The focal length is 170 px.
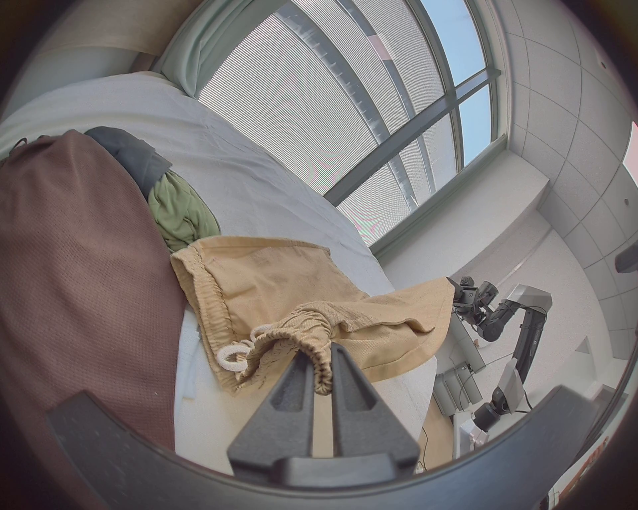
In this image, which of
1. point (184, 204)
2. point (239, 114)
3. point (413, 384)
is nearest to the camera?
point (184, 204)

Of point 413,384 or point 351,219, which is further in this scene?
point 351,219

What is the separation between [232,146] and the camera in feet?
1.76

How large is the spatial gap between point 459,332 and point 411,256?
1.26 m

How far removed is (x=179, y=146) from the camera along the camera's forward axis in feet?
0.89

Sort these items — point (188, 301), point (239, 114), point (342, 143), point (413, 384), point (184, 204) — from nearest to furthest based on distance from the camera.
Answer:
1. point (188, 301)
2. point (184, 204)
3. point (413, 384)
4. point (239, 114)
5. point (342, 143)

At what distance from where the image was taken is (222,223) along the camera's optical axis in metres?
0.27

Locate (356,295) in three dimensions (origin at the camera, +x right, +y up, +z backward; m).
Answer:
(0.109, -0.119, -0.492)

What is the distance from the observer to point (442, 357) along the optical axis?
1903mm

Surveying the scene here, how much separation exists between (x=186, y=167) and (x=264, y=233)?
213mm

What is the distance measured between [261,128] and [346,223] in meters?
0.97

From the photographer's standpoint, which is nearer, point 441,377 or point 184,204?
point 184,204

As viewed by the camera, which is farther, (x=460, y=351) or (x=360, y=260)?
(x=460, y=351)

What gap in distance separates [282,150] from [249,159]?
2.033 ft

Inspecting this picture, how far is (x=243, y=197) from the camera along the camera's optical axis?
38.0cm

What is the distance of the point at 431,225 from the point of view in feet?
6.34

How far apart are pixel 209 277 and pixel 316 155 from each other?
132.4cm

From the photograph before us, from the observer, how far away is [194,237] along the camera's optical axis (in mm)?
191

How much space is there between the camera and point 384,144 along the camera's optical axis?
1308 mm

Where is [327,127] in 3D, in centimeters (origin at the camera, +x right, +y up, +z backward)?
(6.5, 92.8, -107.5)

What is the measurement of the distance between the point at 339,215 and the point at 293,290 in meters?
1.19

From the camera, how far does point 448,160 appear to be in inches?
63.80

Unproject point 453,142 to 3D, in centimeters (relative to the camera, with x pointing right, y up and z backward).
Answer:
(157.0, 131.4, -145.6)
